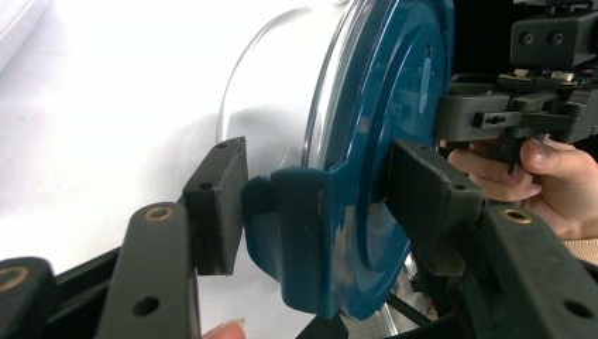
How far from pixel x=444, y=226 is pixel x=178, y=215 in inches?
Answer:
2.7 in
Between pixel x=557, y=294 and pixel x=65, y=96, which is at greater depth?
Answer:
Pixel x=65, y=96
Distance from pixel x=255, y=205 to pixel x=557, y=294 in inches?
Answer:
2.9 in
please estimate depth for pixel x=562, y=47
Use inches.
Answer:
7.8 in
Which is the far one, pixel x=255, y=205 or pixel x=138, y=254?
Answer:
Pixel x=255, y=205
What distance is pixel x=444, y=226 from the camera at in inches?
Answer:
3.2 in
depth from camera for pixel x=178, y=215
Use inches.
Answer:
2.9 in
